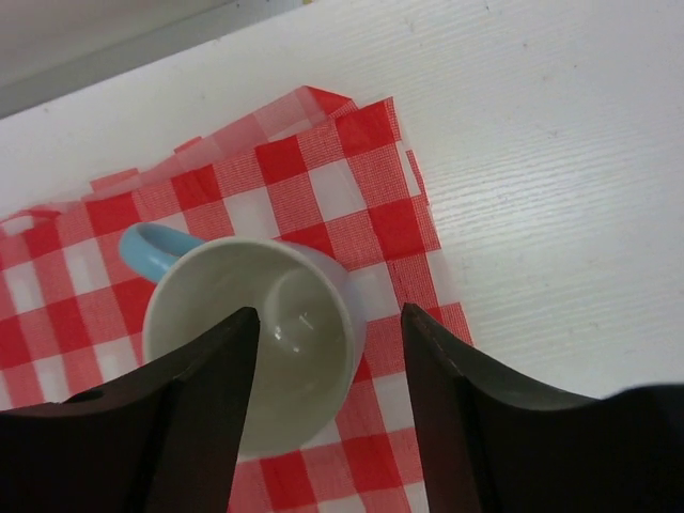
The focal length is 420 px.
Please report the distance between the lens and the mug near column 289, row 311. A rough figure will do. 254 mm
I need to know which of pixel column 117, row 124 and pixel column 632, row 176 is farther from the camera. pixel column 117, row 124
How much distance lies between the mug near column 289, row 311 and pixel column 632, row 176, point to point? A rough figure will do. 207 mm
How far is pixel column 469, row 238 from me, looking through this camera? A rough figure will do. 241 mm
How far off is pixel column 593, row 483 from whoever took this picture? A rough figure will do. 41 mm
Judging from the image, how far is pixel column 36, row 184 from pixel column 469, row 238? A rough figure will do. 288 mm
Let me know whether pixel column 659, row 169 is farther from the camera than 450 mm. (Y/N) N
